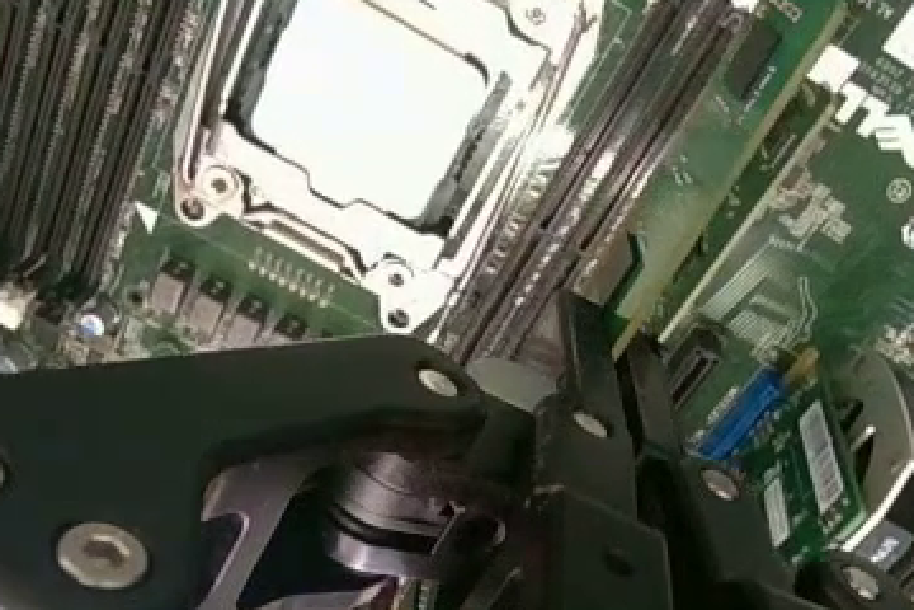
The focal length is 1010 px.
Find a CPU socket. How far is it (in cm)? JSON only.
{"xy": [387, 74], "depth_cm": 21.4}
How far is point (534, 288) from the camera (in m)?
0.243
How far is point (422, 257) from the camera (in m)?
0.237
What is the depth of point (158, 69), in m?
0.225
